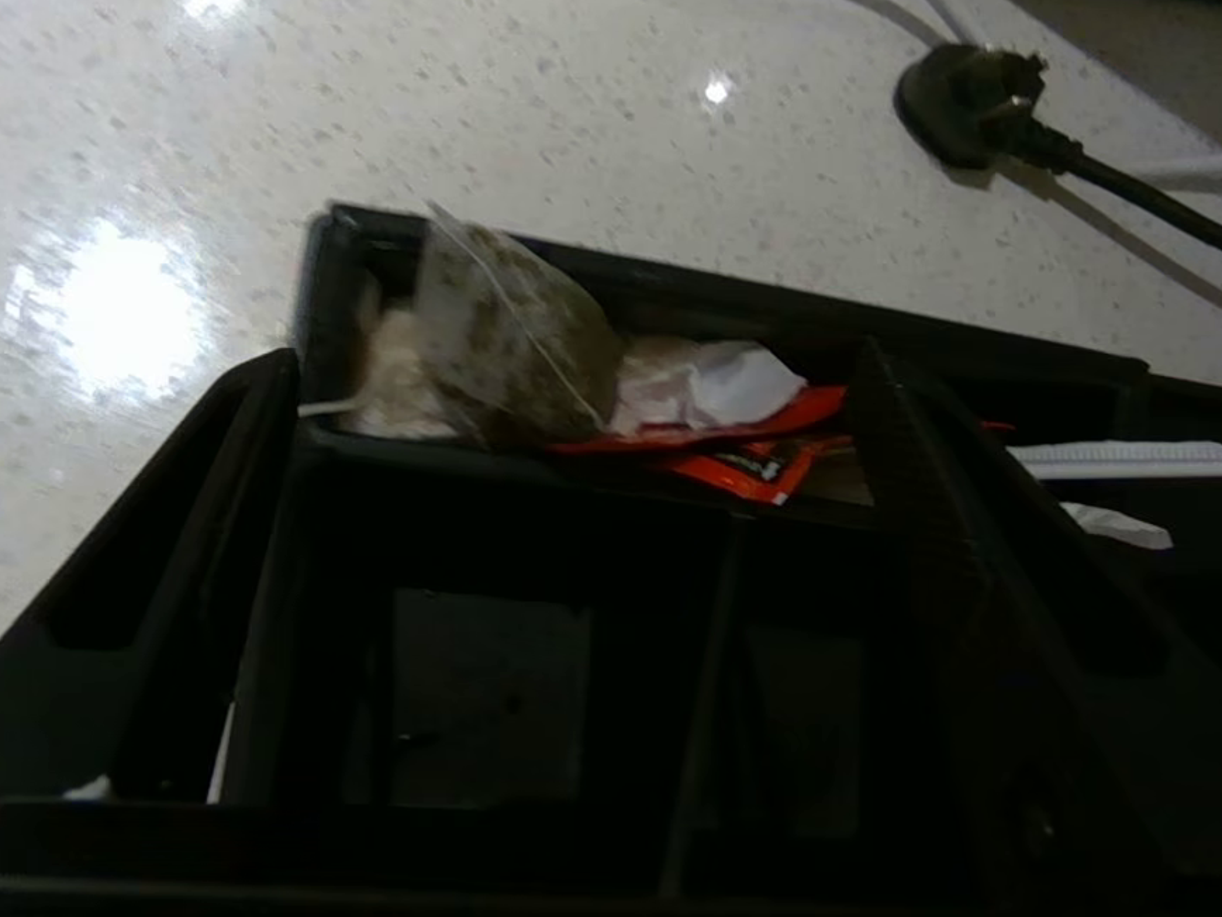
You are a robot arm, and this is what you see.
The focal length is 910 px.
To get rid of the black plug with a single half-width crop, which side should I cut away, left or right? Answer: Right
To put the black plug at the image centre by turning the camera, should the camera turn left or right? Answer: Right
